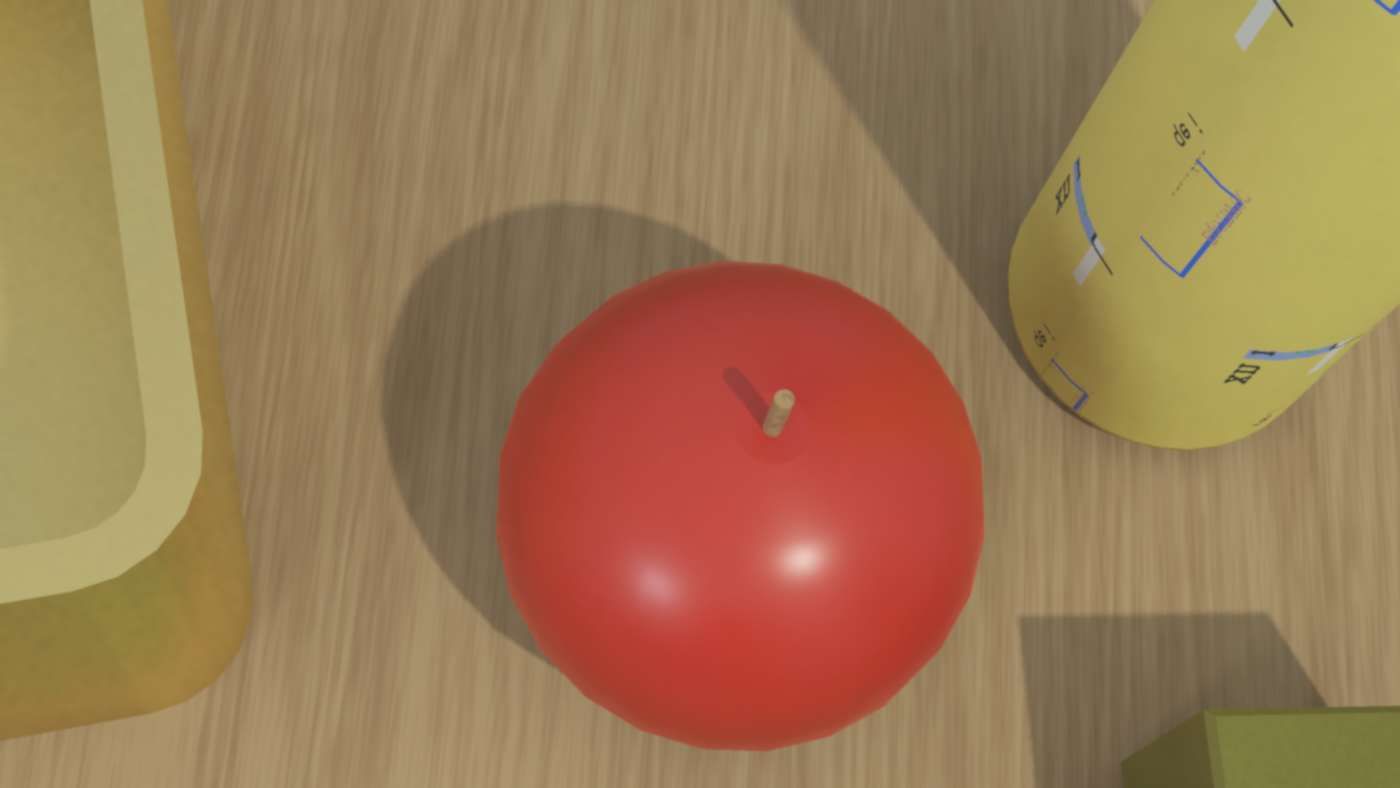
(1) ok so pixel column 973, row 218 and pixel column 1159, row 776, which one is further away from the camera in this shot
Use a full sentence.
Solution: Of pixel column 973, row 218 and pixel column 1159, row 776, the one sitting further away is pixel column 973, row 218.
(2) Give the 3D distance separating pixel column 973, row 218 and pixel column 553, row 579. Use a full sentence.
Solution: Measured in 3D, the distance from pixel column 973, row 218 to pixel column 553, row 579 is 11.5 centimetres.
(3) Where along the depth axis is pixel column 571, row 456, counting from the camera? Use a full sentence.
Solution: The z-distance from the camera to pixel column 571, row 456 is 26.3 centimetres.
